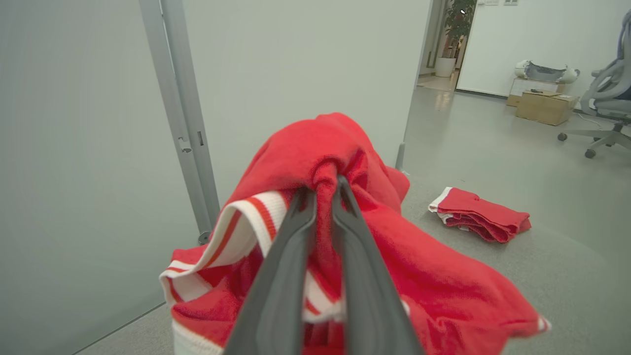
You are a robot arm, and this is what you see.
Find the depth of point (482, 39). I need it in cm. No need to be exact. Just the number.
317
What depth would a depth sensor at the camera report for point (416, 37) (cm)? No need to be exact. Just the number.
100
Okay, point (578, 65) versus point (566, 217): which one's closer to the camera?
point (566, 217)
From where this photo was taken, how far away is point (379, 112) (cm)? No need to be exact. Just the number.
102
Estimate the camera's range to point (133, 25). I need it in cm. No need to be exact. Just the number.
40
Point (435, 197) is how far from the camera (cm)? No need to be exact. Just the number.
58
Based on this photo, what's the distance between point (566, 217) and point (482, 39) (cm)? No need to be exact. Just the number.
291
